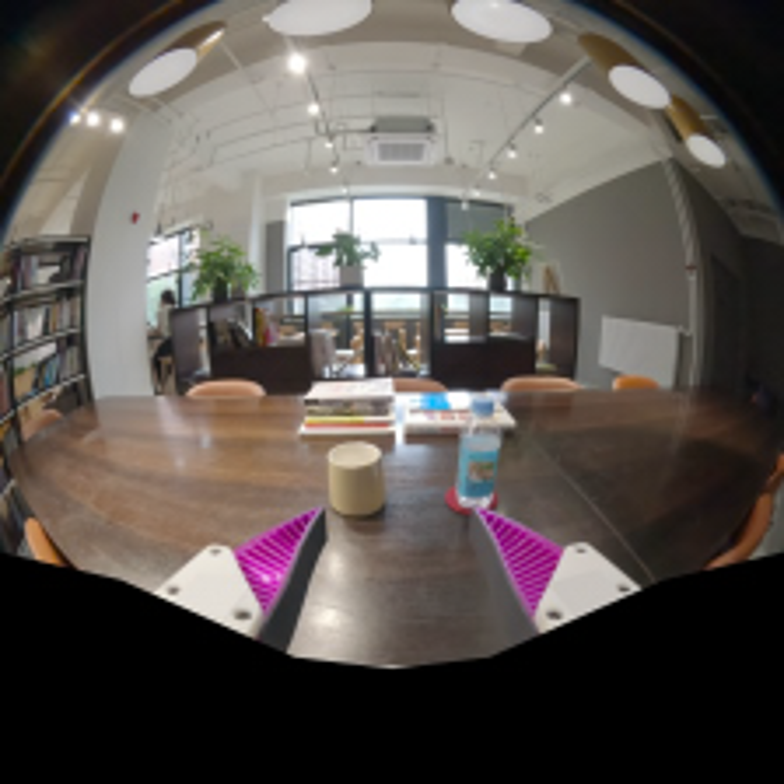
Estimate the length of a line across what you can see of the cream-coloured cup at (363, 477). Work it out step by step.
Physical size ≈ 7.8 cm
Endpoints: (330, 477), (383, 477)
Size in the image = 383 − 330 = 53 px
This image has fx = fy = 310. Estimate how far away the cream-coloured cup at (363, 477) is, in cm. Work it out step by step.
Depth = focal length × physical size ÷ size in the image = 310 × 7.8 ÷ 53 = 45.6 cm
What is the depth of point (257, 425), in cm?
81.5
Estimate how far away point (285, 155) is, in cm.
422.3
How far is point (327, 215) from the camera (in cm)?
595.5
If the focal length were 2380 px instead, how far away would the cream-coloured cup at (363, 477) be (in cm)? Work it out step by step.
Depth = focal length × physical size ÷ size in the image = 2380 × 7.8 ÷ 53 = 350.3 cm
